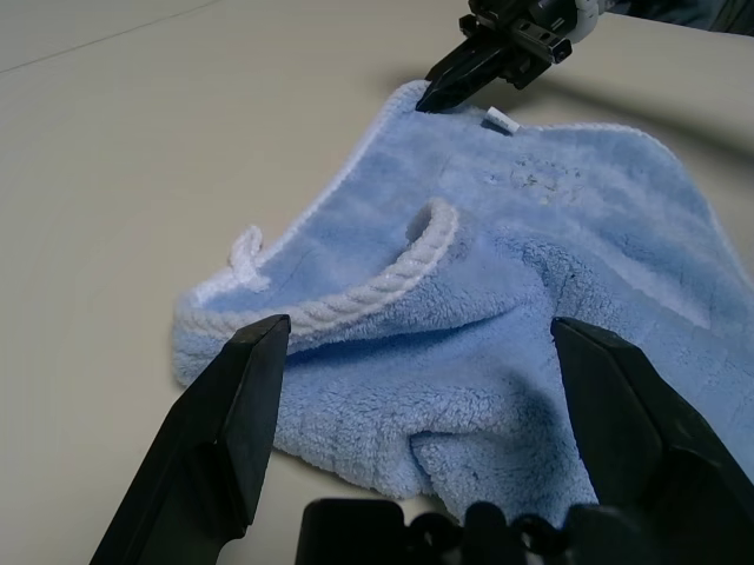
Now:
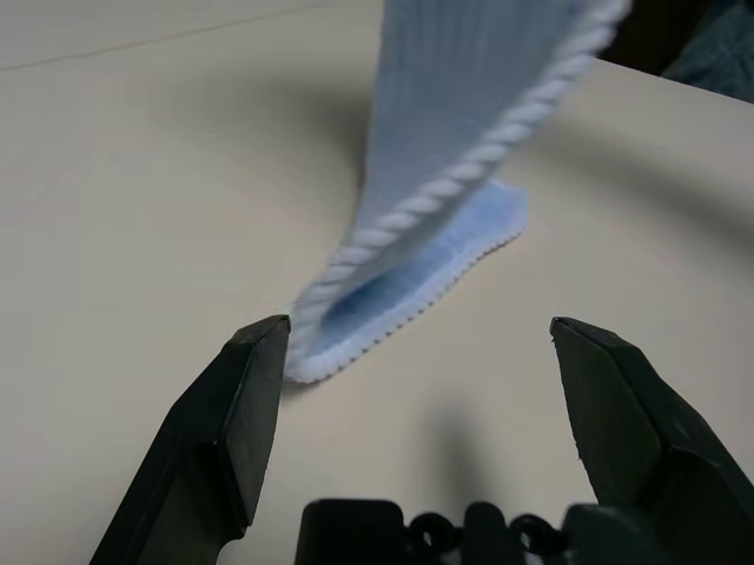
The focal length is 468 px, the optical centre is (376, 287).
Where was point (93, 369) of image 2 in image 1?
[89, 339]
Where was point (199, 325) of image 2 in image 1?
[185, 290]
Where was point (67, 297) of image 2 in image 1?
[58, 274]
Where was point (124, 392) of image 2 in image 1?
[120, 358]
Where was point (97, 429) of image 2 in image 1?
[98, 392]
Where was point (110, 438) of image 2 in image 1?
[110, 399]
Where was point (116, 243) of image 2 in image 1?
[99, 219]
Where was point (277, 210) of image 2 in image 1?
[254, 172]
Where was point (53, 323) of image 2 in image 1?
[48, 300]
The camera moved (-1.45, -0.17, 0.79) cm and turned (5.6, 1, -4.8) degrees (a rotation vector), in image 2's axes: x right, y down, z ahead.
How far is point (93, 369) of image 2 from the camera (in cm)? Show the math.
In image 1: (89, 339)
Lens distortion: small
With the camera's turn undone = (89, 339) rotated by (-5.6, -1, 4.8) degrees = (68, 361)
Parallax in x = 68 − 93 = -25 px
Pixels from centre = 68 − 376 = -308 px
Depth = (focal length × move right − pixels from centre × move ahead) / parallax = (468 × (-1.45) − (-308) × 0.79) / (-25) = (-678.6 − (-243.32)) / (-25) = -435.28 / (-25) = 17.4 cm
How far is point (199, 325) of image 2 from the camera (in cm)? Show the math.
In image 1: (185, 290)
Lens distortion: small
With the camera's turn undone = (185, 290) rotated by (-5.6, -1, 4.8) degrees = (173, 319)
Parallax in x = 173 − 199 = -26 px
Pixels from centre = 173 − 376 = -203 px
Depth = (focal length × move right − pixels from centre × move ahead) / parallax = (468 × (-1.45) − (-203) × 0.79) / (-26) = (-678.6 − (-160.37)) / (-26) = -518.23 / (-26) = 19.9 cm
